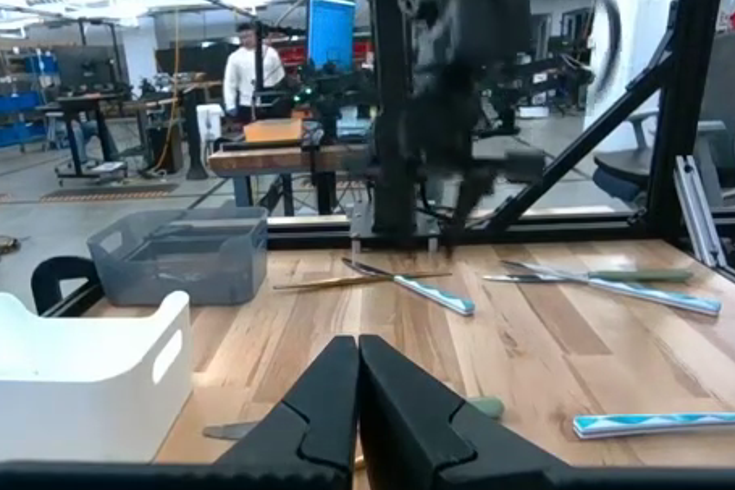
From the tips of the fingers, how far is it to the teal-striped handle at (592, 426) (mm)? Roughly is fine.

300 millimeters from the fingertips.

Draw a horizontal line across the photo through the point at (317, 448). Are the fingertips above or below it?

In the photo, the fingertips are above the point at (317, 448).

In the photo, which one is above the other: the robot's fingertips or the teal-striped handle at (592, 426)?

In the photo, the robot's fingertips are above the teal-striped handle at (592, 426).

